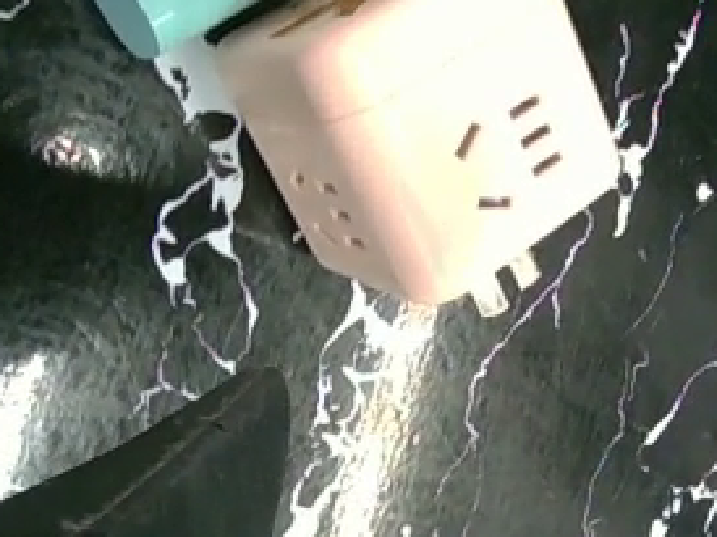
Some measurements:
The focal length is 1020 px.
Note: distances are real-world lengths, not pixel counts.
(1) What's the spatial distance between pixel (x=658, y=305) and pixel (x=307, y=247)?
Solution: About 11.6 centimetres
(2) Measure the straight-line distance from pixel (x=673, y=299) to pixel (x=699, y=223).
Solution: About 2.5 centimetres
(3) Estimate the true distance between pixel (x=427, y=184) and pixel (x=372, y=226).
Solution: About 1.4 centimetres
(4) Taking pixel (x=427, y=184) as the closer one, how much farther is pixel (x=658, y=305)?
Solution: About 10.8 centimetres
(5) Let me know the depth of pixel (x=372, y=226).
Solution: About 19.7 centimetres
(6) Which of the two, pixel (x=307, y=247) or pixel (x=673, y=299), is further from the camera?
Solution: Pixel (x=673, y=299)
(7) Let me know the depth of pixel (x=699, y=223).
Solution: About 30.1 centimetres
